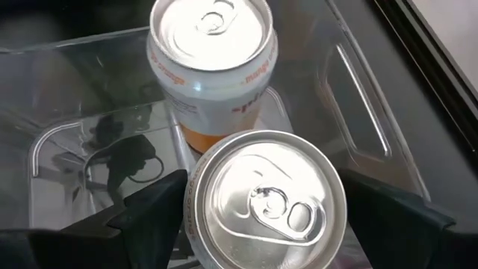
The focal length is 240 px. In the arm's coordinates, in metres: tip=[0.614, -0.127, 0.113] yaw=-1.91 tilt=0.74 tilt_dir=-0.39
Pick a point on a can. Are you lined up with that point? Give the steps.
Can: pixel (266, 208)
Going straight down, the gripper lands at: (262, 178)
Error right in the picture ≈ -0.002 m
Error up in the picture ≈ -0.015 m
Picture right, in the arm's axes = (cos(yaw), sin(yaw)) = (cos(-1.91), sin(-1.91)) = (-0.333, -0.943)
Picture up, in the arm's axes = (-sin(yaw), cos(yaw)) = (0.943, -0.333)
Move = error right × picture right + error up × picture up = -0.002 × (-0.333, -0.943) + (-0.015) × (0.943, -0.333) = (-0.013, 0.007) m
Goal = tip + move = (0.614, -0.127) + (-0.013, 0.007) = (0.601, -0.120) m
Length of the move = √((-0.013)² + 0.007²) = 0.015 m
Lined up (within 0.02 m)? 0.015 < 0.02, so yes
